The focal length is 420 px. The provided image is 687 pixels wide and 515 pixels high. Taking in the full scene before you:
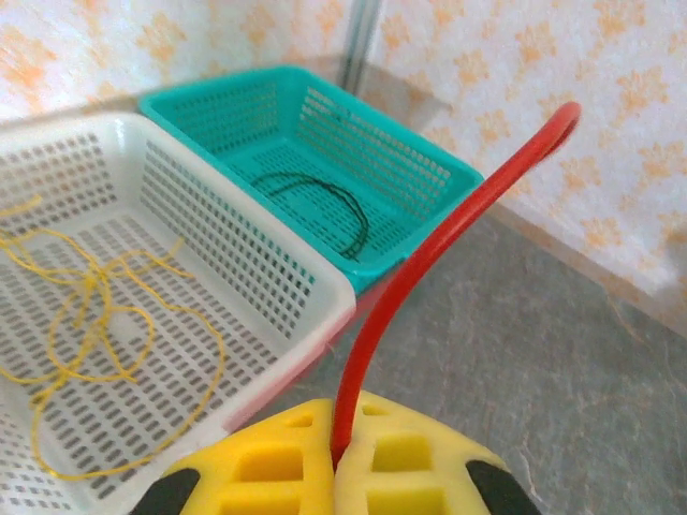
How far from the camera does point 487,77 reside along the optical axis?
2.030 ft

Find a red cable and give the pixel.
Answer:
(428, 258)

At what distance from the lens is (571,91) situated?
557 millimetres

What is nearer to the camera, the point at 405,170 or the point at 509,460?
the point at 509,460

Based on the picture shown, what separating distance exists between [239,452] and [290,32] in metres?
0.652

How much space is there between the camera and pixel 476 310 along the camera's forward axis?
0.501m

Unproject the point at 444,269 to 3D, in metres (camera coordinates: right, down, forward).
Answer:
(0.136, 0.014, 0.538)

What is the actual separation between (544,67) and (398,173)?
0.244 metres

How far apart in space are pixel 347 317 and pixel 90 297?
0.828ft

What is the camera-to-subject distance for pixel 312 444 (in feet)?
0.228

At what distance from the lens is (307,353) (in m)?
0.293

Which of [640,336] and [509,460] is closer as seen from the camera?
[509,460]

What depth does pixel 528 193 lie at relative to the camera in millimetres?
657

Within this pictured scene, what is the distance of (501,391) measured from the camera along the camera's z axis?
43.0 centimetres

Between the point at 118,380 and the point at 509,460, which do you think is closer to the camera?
the point at 118,380

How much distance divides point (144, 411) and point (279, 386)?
5.42 inches

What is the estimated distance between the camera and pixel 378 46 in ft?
2.315

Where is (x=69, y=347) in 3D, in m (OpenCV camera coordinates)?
(-0.232, 0.076, 0.361)
